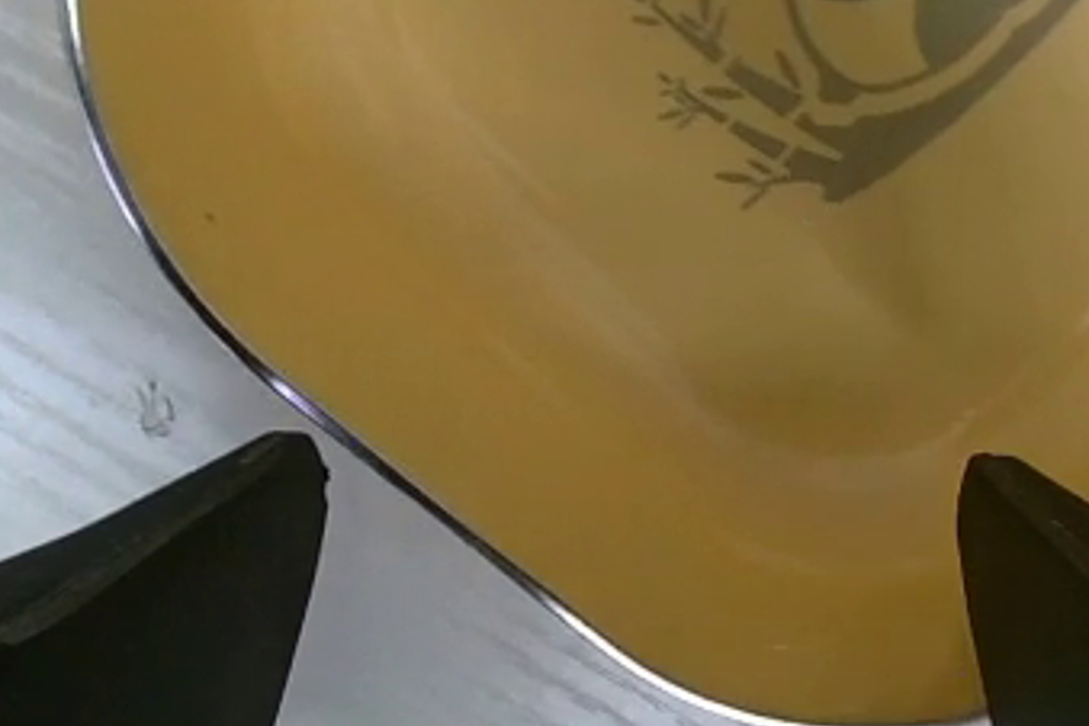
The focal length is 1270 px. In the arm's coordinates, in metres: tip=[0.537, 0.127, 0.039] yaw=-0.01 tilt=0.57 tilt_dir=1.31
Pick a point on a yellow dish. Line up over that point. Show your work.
Yellow dish: pixel (878, 126)
Where the gripper would land: (623, 436)
Error right in the image: about 0.032 m
Error up in the image: about 0.038 m
Image right, in the arm's axes = (cos(yaw), sin(yaw)) = (cos(-0.01), sin(-0.01)) = (1.000, -0.010)
Image up, in the arm's axes = (-sin(yaw), cos(yaw)) = (0.010, 1.000)
Move = error right * image right + error up * image up = 0.032 * (1.000, -0.010) + 0.038 * (0.010, 1.000) = (0.032, 0.038) m
Target = tip + move = (0.537, 0.127) + (0.032, 0.038) = (0.569, 0.165) m
Distance to move = sqrt(0.032^2 + 0.038^2) = 0.050 m
Already lined up (within 0.02 m)? 0.050 >= 0.02, so no
